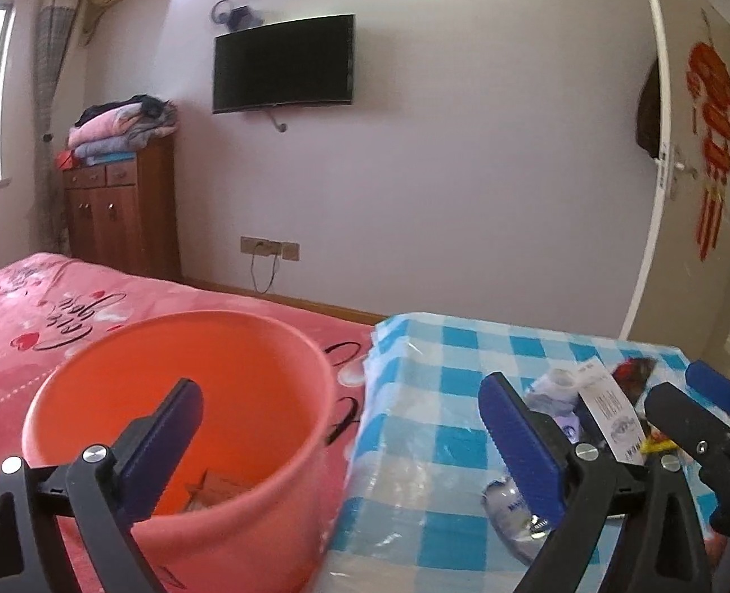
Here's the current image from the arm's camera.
<question>Distance of pixel (300, 223) from the lens in cm? Reply in plain English.</question>
<answer>Pixel (300, 223) appears at a camera distance of 163.6 cm.</answer>
<question>Is pixel (312, 96) at less than 300 cm from the camera? Reply YES or NO.</question>
<answer>YES</answer>
<question>Which is farther from the spot the photo was taken from, pixel (529, 135) or pixel (461, 502)? Reply in plain English.</question>
<answer>Checking pixel (529, 135) against pixel (461, 502), the farther from the camera turns out to be pixel (529, 135).</answer>
